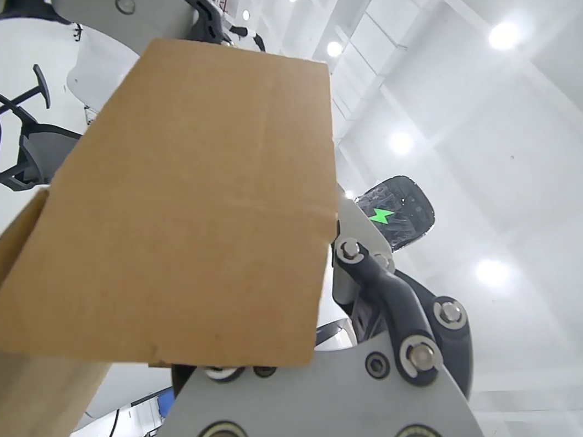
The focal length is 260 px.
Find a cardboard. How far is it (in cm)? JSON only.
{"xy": [183, 231], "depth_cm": 6.4}
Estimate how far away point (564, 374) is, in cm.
414.1
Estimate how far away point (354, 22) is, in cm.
616.0
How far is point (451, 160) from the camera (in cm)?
520.6
